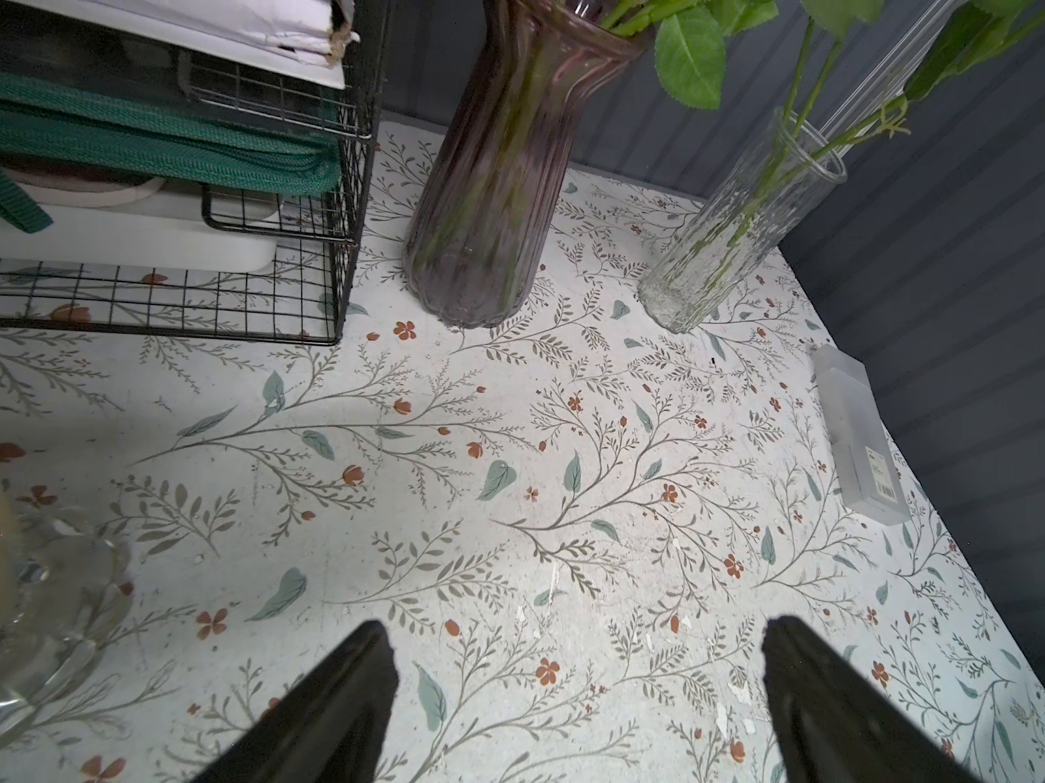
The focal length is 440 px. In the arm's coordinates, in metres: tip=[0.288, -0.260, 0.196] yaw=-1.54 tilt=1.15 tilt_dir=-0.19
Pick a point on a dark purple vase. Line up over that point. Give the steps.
Dark purple vase: pixel (546, 58)
Going straight down, the gripper lands at: (421, 696)
Offset right in the picture ≈ -0.023 m (measured parallel to the ground, though from here the point appears right of the landing spot)
Offset up in the picture ≈ 0.231 m
Picture right, in the arm's axes = (cos(yaw), sin(yaw)) = (cos(-1.54), sin(-1.54)) = (0.031, -1.000)
Picture up, in the arm's axes = (-sin(yaw), cos(yaw)) = (1.000, 0.031)
Move = offset right * picture right + offset up * picture up = -0.023 * (0.031, -1.000) + 0.231 * (1.000, 0.031) = (0.230, 0.030) m
Target = tip + move = (0.288, -0.260) + (0.230, 0.030) = (0.518, -0.230) m
Length of the move = sqrt(0.230^2 + 0.030^2) = 0.232 m
Lined up before the move (within 0.02 m)? 0.232 >= 0.02, so no
